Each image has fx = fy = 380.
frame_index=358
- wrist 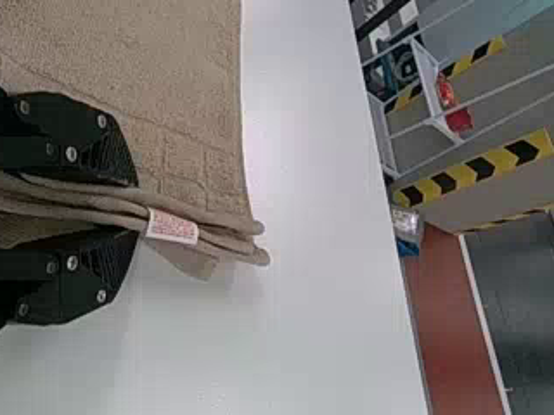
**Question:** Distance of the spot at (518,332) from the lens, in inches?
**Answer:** 118.3

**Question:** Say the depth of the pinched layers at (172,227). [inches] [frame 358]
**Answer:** 8.6

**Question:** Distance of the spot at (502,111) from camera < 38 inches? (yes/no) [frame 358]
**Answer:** No.

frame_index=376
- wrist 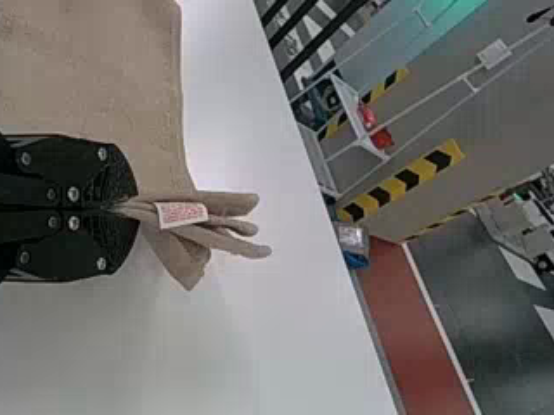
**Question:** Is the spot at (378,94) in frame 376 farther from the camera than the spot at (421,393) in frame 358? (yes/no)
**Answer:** Yes.

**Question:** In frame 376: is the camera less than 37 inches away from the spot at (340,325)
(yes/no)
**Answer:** Yes.

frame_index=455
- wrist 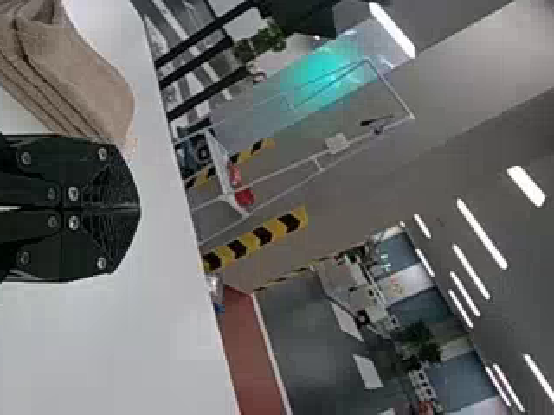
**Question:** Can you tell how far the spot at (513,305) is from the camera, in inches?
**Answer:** 255.0

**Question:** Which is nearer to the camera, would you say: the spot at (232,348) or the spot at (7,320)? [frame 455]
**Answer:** spot at (7,320)

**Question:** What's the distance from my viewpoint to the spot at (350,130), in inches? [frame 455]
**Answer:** 94.7

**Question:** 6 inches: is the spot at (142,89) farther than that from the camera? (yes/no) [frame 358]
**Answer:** Yes.

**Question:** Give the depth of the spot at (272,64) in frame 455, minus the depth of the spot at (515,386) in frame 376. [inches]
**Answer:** 200.2

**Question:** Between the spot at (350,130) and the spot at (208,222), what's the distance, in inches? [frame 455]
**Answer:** 43.3

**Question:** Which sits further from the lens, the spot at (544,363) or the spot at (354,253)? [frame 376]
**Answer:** spot at (544,363)

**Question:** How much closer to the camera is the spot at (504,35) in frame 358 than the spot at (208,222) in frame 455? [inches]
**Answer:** 20.2

